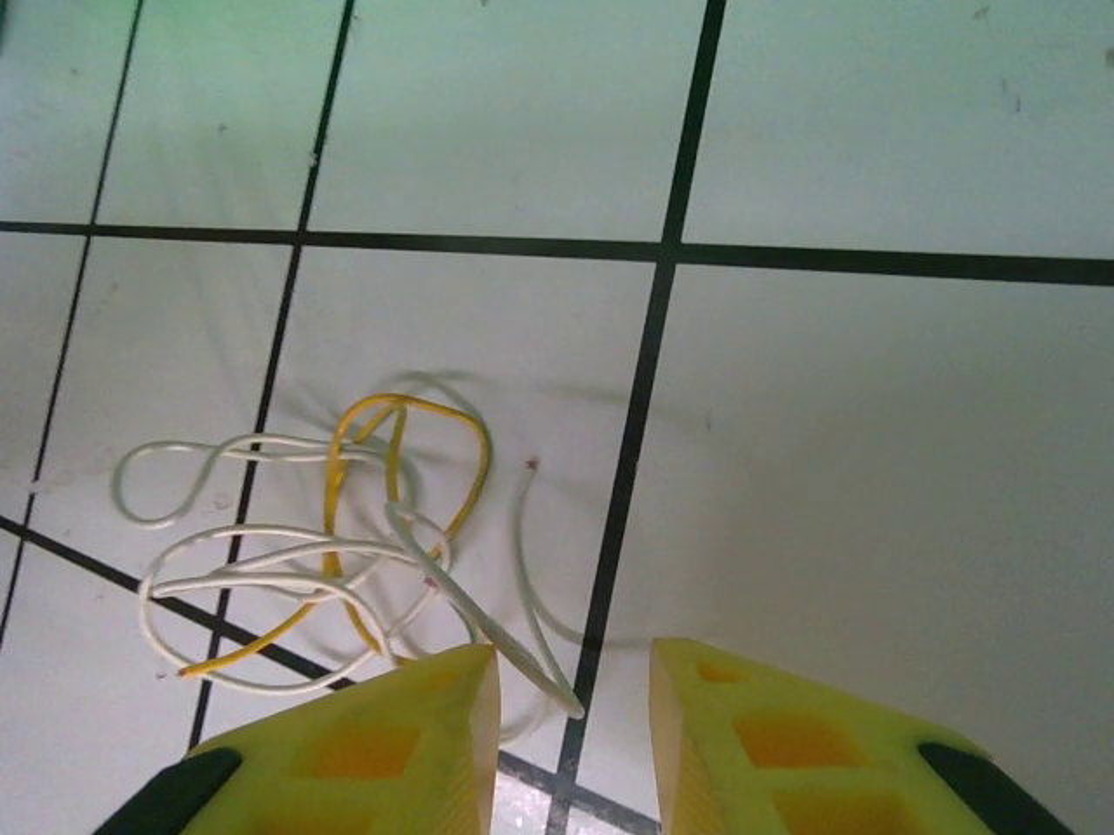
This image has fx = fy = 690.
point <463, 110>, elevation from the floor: 0 cm
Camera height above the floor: 12 cm
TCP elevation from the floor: 3 cm
